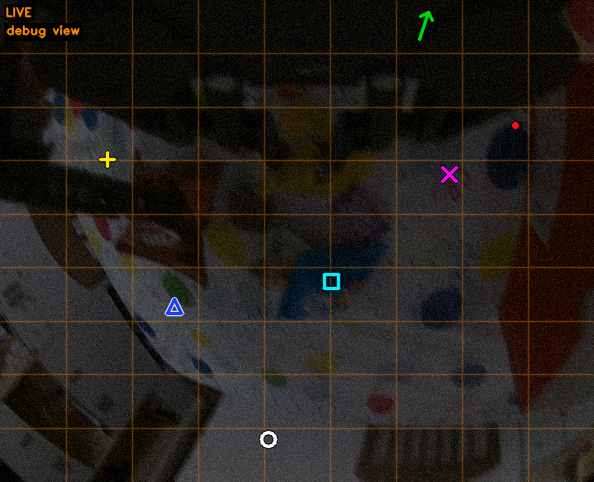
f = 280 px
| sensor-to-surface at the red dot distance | 5.0in |
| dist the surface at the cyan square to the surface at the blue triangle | 10.1in |
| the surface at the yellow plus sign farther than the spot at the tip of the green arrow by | 8.5in |
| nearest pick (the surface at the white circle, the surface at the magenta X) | the surface at the magenta X |
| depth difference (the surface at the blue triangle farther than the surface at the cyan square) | 6.5in |
